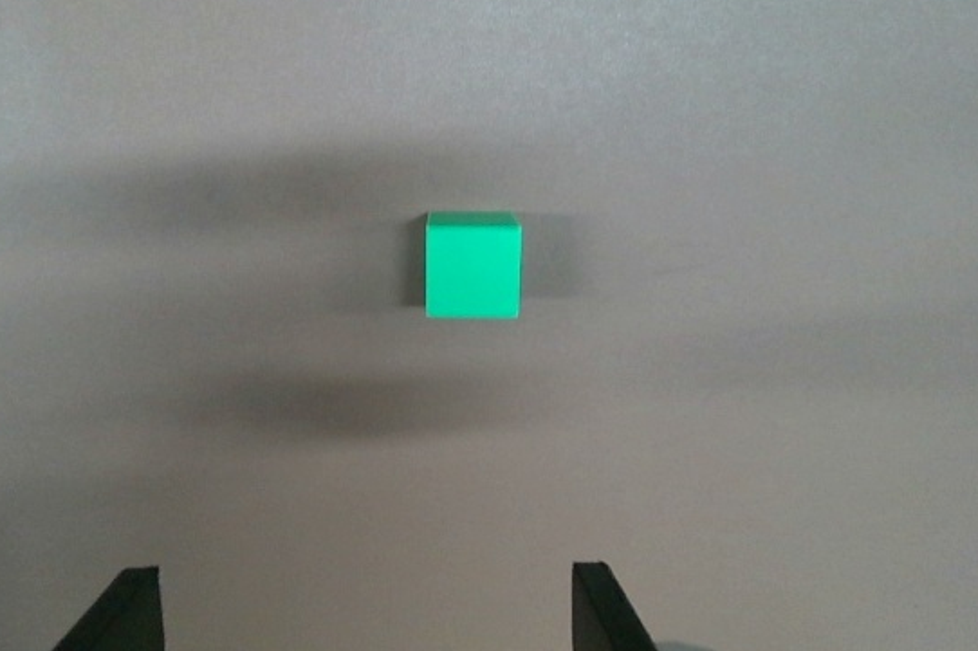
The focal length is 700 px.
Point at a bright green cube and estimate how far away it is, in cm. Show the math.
Position in the image: (471, 246)
Edge pixels: (426, 265), (520, 265)
Apparent size = 520 - 426 = 94 px
Actual size ≈ 3.5 cm
Distance = focal length * actual size / apparent size = 700 * 3.5 / 94 = 26.1 cm
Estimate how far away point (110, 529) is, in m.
0.340
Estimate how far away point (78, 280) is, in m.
0.300
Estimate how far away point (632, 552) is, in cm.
33.1
